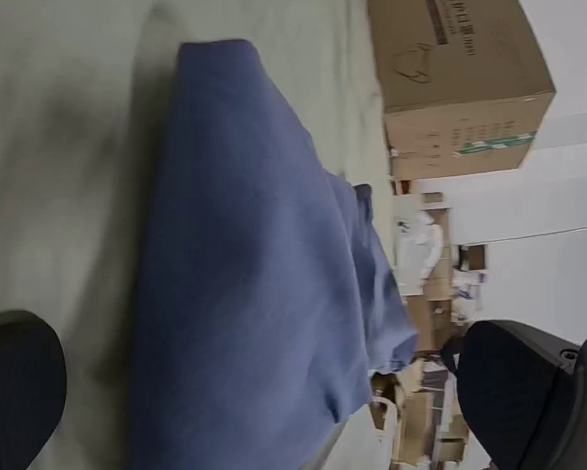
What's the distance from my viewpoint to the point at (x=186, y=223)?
about 9.7 cm
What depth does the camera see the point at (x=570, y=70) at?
about 138.7 cm
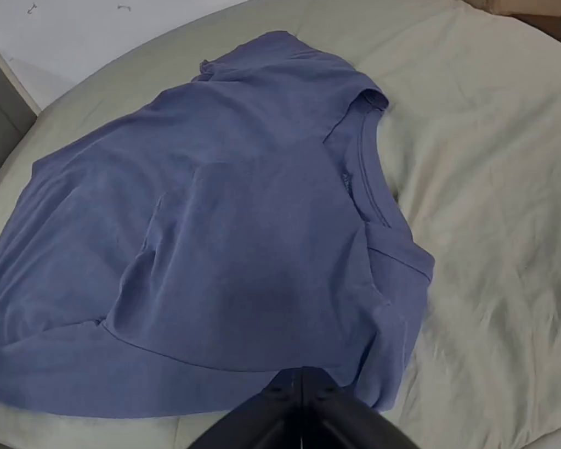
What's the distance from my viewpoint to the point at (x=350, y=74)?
about 31.8 cm
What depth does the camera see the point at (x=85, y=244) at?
about 29.6 cm
